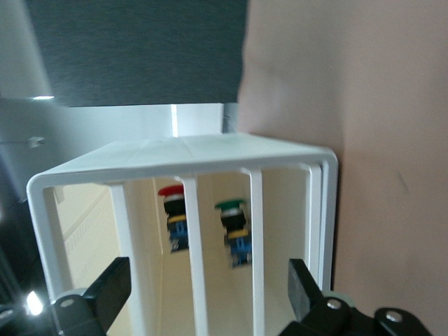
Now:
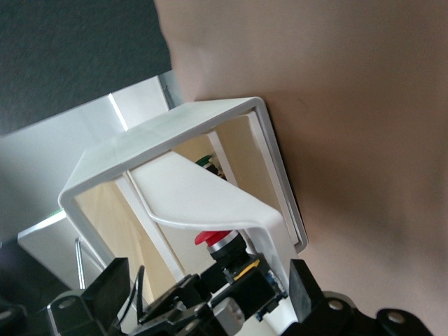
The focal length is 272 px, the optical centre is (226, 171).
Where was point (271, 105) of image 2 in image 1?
[346, 167]
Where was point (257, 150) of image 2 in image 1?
[304, 217]
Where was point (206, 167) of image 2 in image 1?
[230, 213]
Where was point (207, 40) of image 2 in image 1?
[290, 70]
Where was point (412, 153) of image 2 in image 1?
out of view
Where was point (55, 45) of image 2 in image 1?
[146, 46]
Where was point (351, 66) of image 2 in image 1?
out of view
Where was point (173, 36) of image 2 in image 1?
[253, 60]
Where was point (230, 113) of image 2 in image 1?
[289, 159]
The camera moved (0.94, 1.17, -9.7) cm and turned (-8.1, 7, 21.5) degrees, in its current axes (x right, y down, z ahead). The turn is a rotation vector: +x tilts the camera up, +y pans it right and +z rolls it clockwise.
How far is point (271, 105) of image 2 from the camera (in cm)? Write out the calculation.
In image 1: (346, 167)
Lens distortion: small
Without the rotation = (346, 167) rotated by (8.1, -7, -21.5) degrees = (295, 93)
Parallax in x = 295 - 271 = 24 px
Pixels from centre = 295 - 226 = 69 px
Depth = (focal length × move right - pixels from centre × move ahead) / parallax = (272 × 0.94 - 69 × (-9.7)) / 24 = (255.68 - (-669.3)) / 24 = 924.98 / 24 = 38.5 cm
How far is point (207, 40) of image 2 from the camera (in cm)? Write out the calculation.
In image 1: (290, 70)
Lens distortion: small
Without the rotation = (290, 70) rotated by (8.1, -7, -21.5) degrees = (209, 14)
Parallax in y = 14 - 40 = -26 px
Pixels from centre = 14 - 171 = -157 px
Depth = (focal length × move down - pixels from centre × move ahead) / parallax = (272 × 1.17 - (-157) × (-9.7)) / (-26) = (318.24 - 1522.9) / (-26) = -1204.66 / (-26) = 46.3 cm
